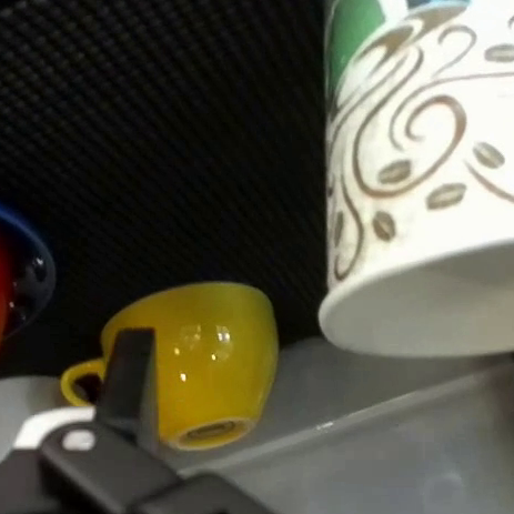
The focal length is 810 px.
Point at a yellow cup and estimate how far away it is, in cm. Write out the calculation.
Location: (208, 318)
Edge pixels: (163, 291), (251, 427)
Size in the image = √((251 − 163)² + (427 − 291)²) = 162 px
Physical size ≈ 8.2 cm
Depth = focal length × physical size / size in the image = 810 × 8.2 / 162 = 41.0 cm
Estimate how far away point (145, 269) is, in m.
0.37
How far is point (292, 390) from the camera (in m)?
0.49
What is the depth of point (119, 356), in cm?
14.4
